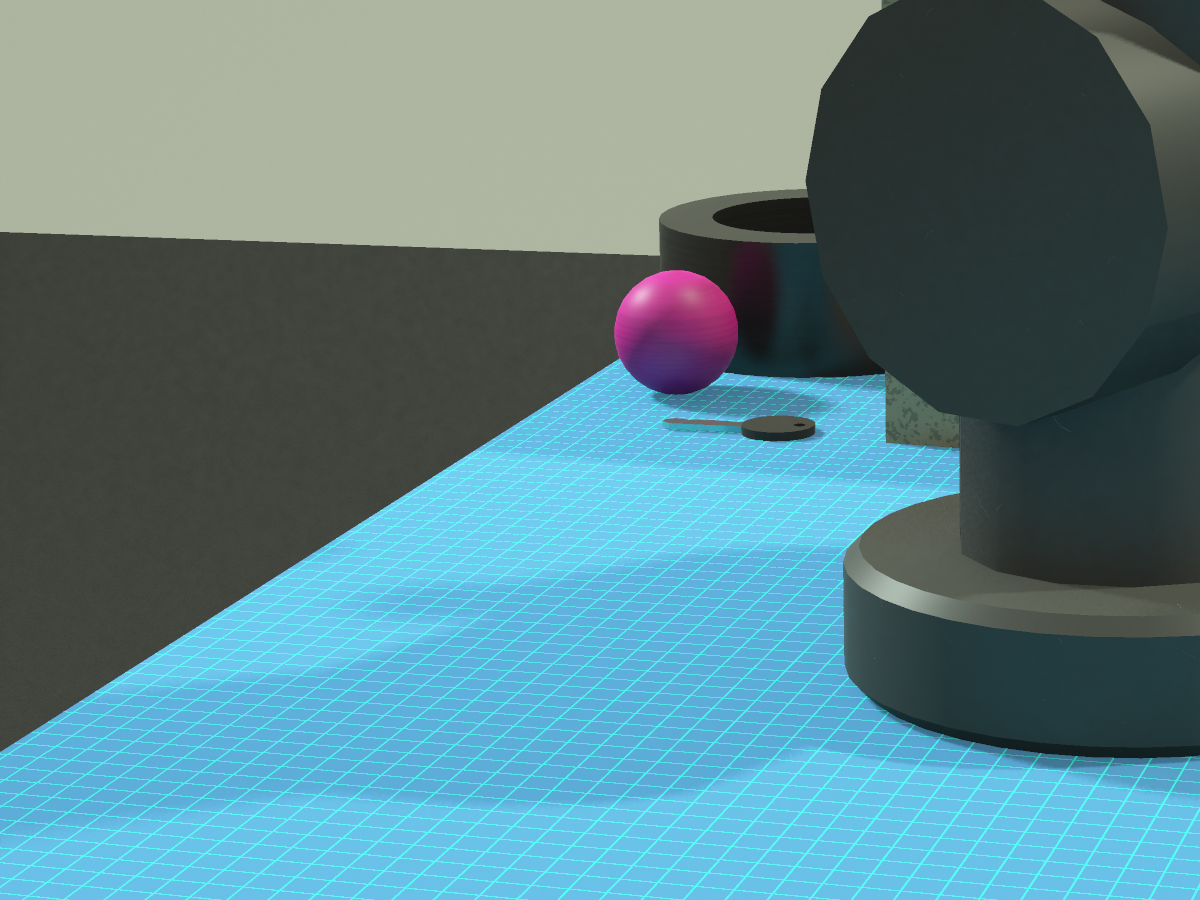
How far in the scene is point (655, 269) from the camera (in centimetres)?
602.4

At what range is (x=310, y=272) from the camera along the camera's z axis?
6085 mm

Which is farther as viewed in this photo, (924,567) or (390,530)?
(390,530)

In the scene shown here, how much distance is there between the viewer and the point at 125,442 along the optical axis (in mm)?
4908

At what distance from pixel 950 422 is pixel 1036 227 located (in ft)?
1.07

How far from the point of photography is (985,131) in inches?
33.25

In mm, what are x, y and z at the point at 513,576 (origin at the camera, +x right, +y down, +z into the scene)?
(-25, 36, 1029)

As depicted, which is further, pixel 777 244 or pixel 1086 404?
pixel 777 244

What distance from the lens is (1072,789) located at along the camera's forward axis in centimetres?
83.6

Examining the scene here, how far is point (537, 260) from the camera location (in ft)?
20.12

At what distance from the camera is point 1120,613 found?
851 millimetres

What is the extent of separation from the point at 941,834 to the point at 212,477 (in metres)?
3.94

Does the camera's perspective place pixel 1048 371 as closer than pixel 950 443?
Yes

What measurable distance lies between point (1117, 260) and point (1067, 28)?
0.05 m

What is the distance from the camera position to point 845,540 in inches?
41.61

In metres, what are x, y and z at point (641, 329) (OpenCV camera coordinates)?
(0.014, -0.041, 1.231)

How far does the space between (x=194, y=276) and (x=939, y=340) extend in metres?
5.28
